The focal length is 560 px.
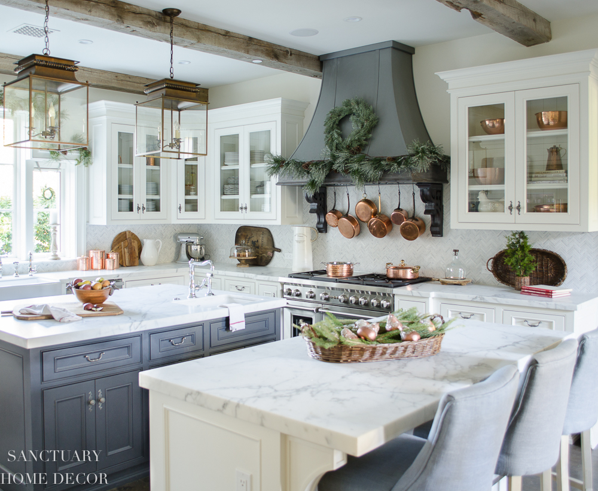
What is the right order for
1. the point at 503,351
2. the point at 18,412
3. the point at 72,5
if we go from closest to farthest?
the point at 503,351, the point at 18,412, the point at 72,5

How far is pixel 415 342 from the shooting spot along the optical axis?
2182 mm

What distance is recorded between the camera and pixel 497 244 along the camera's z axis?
4340 millimetres

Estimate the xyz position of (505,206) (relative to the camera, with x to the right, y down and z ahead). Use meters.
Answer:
(1.44, -0.27, 3.91)

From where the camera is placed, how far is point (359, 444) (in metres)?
1.41

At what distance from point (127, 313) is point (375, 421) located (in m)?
2.04

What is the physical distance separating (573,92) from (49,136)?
3.16 metres

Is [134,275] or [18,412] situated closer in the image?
[18,412]

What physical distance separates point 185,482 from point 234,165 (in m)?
4.11

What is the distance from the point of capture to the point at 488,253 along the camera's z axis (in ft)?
14.4

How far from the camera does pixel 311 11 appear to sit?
3.80 metres

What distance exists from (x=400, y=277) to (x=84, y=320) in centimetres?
250

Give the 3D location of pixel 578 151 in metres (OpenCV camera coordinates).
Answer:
(1.80, -0.61, 3.61)

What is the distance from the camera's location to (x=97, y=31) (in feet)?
14.2

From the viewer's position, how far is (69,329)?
2.75 metres

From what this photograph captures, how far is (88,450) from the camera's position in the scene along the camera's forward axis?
2867 millimetres

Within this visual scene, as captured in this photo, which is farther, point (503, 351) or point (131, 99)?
point (131, 99)

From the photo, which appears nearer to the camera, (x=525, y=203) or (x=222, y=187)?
(x=525, y=203)

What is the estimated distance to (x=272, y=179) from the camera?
17.6 feet

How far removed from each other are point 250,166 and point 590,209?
3084 millimetres

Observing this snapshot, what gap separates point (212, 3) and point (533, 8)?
2.12 m

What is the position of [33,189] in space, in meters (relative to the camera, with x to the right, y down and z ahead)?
(-2.58, -0.55, 5.45)

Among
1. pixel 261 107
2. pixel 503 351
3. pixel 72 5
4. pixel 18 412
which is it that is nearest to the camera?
pixel 503 351
